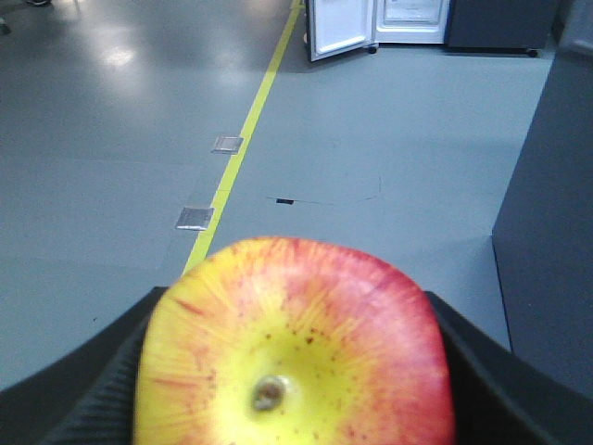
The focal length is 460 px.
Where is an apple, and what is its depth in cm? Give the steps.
Pixel: (306, 307)
Edges: (144, 341), (442, 341)
Size in the image = 442 - 144 = 298 px
Actual size ≈ 6.0 cm
Depth = focal length × actual size / size in the image = 460 × 6.0 / 298 = 9.3 cm
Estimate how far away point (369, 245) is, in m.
1.557
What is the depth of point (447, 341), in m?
0.095
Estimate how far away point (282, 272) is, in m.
0.097
